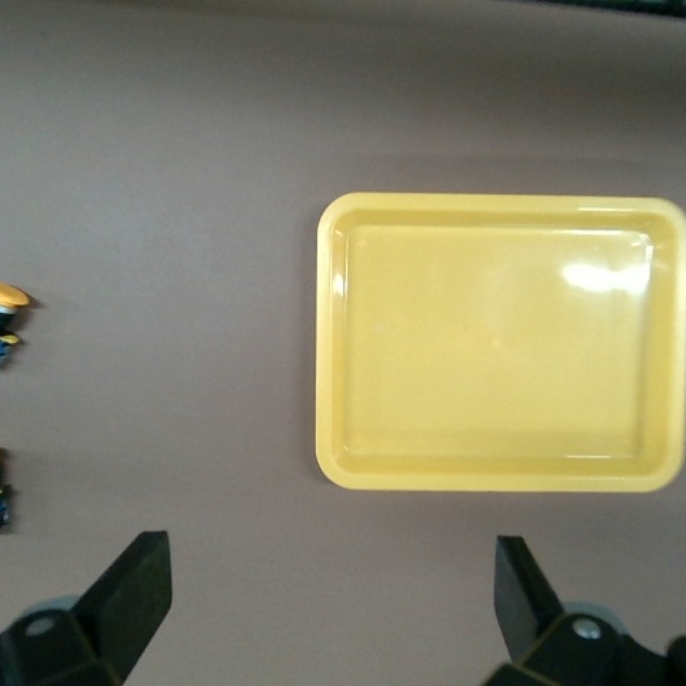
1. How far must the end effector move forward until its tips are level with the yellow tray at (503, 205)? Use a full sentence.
Measured along the approach axis, the fingertips are short of the yellow tray at (503, 205) by 345mm.
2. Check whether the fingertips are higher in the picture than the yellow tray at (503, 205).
No.
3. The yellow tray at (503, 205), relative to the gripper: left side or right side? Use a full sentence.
Relative to the end effector, the yellow tray at (503, 205) falls on the right.
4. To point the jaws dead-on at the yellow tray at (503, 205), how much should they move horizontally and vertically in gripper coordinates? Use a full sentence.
To center the yellow tray at (503, 205) on the tool axis, the gripper moves 128mm right and 145mm up.
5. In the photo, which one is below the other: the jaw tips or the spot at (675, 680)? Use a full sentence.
The spot at (675, 680) appears below the jaw tips in the photo.
